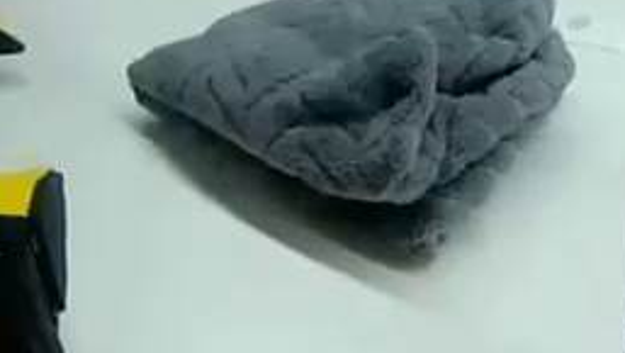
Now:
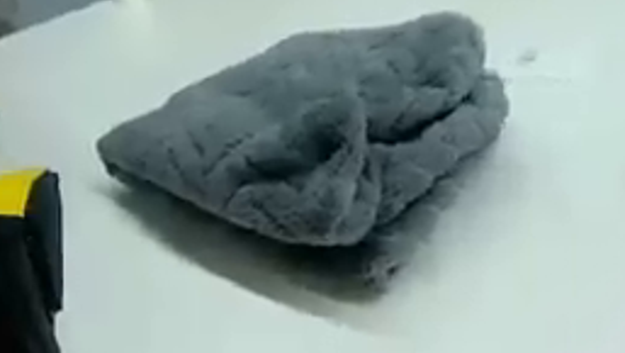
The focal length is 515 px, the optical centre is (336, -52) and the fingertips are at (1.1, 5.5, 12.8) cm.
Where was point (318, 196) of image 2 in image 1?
[381, 145]
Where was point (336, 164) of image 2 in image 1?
[403, 111]
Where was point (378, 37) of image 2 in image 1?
out of view
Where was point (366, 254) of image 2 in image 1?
[420, 216]
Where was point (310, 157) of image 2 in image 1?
[372, 101]
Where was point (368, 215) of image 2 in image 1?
[430, 172]
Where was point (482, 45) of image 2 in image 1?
out of view
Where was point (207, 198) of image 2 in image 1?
[247, 138]
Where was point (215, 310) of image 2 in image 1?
[247, 266]
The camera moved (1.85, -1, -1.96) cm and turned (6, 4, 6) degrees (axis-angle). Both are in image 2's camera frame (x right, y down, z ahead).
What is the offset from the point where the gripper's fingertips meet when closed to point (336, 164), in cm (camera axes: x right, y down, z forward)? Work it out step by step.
In image 1: (403, 111)
Lens distortion: significant, but it mostly cancels in the depth
With the camera's turn undone = (403, 111) rotated by (-6, -4, -6) degrees = (389, 165)
Disparity in x = 389 − 336 = 53 px
Pixels from centre = 389 − 336 = 53 px
Depth = (focal length × move right − pixels from centre × move ahead) / disparity = (515 × 1.85 − 53 × (-1.96)) / 53 = (952.75 − (-103.88)) / 53 = 1056.63 / 53 = 19.9 cm
Right of the camera ≈ 0.0 cm
Down from the camera ≈ 8.9 cm
From the fingertips = (right, down, depth) − fingertips = (0.0, 8.9, 19.9) − (1.1, 5.5, 12.8) = (-1.1, 3.4, 7.1) cm
Between the fingers? no
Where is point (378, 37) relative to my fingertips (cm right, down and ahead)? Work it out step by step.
In image 1: out of view, so can't triangulate
Estimated depth ≈ 31.6 cm
Right of the camera = (x − centre x) × depth / focal length = (378 − 336) × 31.6 / 515 = 2.6 cm
Down from the camera = (y − centre y) × depth / focal length = (37 − (-52)) × 31.6 / 515 = 5.5 cm
From the fingertips = (right, down, depth) − fingertips = (2.6, 5.5, 31.6) − (1.1, 5.5, 12.8) = (1.5, 0.0, 18.8) cm
Between the fingers? no
